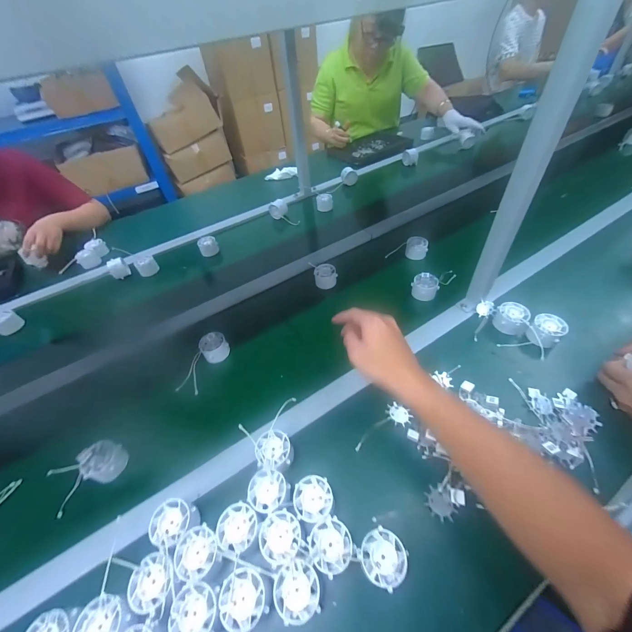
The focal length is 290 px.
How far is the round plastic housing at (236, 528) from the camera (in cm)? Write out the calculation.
Endpoints: (239, 501), (239, 555)
Physical span ≈ 6.7 cm
Apparent span = 555 - 501 = 54 px
Depth = focal length * physical span / apparent span = 290 * 6.7 / 54 = 36.0 cm
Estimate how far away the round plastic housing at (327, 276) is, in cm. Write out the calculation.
Endpoints: (325, 263), (325, 290)
Physical span ≈ 6.3 cm
Apparent span = 290 - 263 = 27 px
Depth = focal length * physical span / apparent span = 290 * 6.3 / 27 = 67.7 cm
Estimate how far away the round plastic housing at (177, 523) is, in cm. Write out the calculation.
Endpoints: (151, 543), (194, 506)
Physical span ≈ 7.4 cm
Apparent span = sqrt((194 - 151)^2 + (543 - 506)^2) = 57 px
Depth = focal length * physical span / apparent span = 290 * 7.4 / 57 = 37.6 cm
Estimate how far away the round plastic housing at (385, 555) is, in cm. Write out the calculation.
Endpoints: (382, 527), (383, 589)
Physical span ≈ 7.0 cm
Apparent span = sqrt((383 - 382)^2 + (589 - 527)^2) = 62 px
Depth = focal length * physical span / apparent span = 290 * 7.0 / 62 = 32.7 cm
